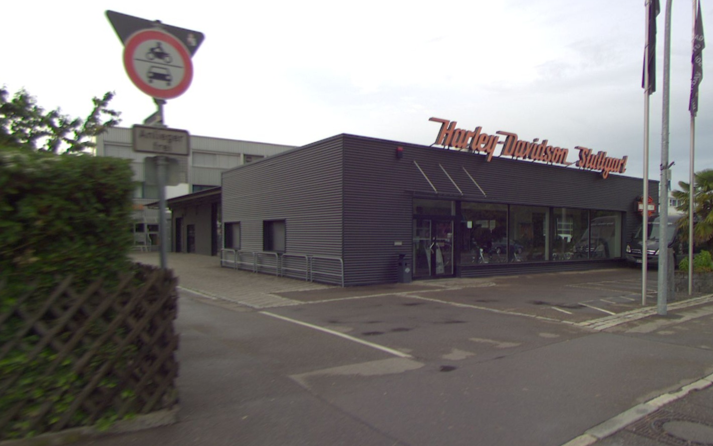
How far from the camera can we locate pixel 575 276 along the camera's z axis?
17495 mm

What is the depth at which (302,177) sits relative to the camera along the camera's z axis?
17049 mm

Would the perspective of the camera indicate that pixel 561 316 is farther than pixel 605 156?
No

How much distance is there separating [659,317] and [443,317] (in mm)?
4105

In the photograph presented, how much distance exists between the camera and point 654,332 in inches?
298

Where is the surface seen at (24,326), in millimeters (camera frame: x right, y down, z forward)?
(-2148, 651, 3389)

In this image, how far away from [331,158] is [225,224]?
33.1ft

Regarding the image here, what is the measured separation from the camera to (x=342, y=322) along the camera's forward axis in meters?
8.57

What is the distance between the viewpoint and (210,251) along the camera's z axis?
114 ft

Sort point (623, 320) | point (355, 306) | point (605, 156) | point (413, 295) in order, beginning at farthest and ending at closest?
1. point (605, 156)
2. point (413, 295)
3. point (355, 306)
4. point (623, 320)

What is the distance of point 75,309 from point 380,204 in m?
12.1

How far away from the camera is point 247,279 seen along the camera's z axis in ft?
56.1

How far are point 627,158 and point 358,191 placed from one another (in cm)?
1519

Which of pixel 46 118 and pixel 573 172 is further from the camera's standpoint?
pixel 573 172

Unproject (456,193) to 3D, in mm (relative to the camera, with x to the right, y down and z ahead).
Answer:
(3119, -882, 15302)

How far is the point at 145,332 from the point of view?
7.56 m

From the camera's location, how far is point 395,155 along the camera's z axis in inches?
617

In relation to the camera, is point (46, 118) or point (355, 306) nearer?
point (355, 306)

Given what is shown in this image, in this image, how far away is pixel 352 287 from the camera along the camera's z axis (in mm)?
14124

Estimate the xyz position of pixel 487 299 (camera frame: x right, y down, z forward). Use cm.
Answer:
(308, 172, 1141)

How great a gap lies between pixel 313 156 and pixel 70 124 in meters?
6.66

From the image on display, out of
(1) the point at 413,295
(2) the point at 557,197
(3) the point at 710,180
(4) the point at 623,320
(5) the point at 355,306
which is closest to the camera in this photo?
(4) the point at 623,320

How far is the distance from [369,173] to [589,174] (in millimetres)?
11862
